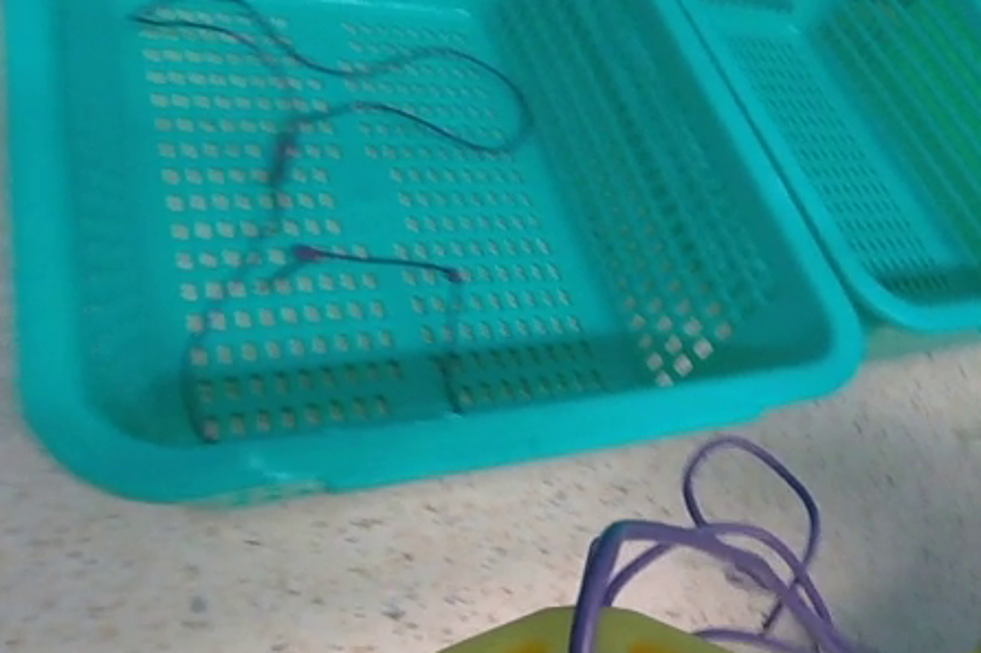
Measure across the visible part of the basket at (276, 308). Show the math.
True span ≈ 25.9 cm
Opposite edges: (12, 163), (750, 131)
Apparent span = sqrt((750 - 12)^2 + (163 - 131)^2) = 739 px
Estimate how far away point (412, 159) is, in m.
0.416
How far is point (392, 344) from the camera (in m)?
0.355
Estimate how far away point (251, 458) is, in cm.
20.2
